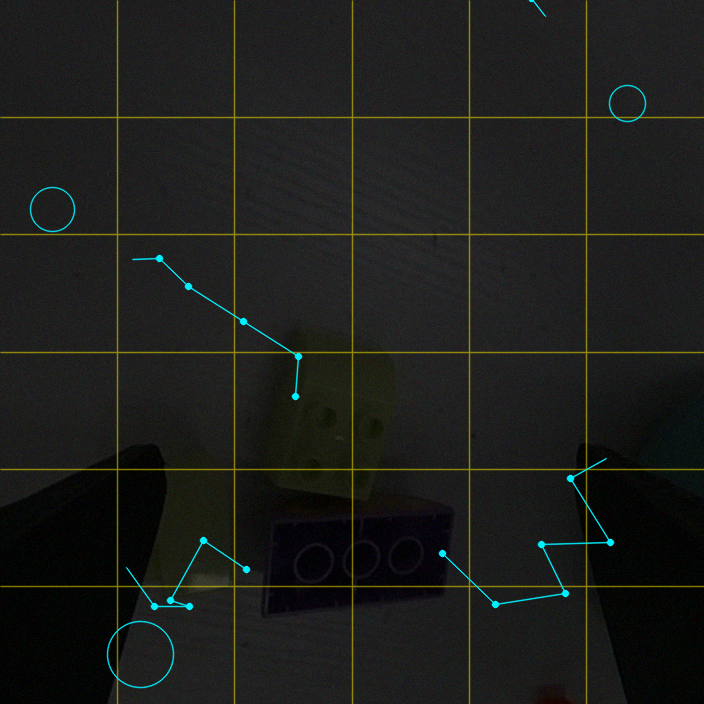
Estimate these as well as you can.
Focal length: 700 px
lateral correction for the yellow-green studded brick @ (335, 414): left 1.0 centimetres
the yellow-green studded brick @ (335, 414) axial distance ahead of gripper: 4.1 centimetres
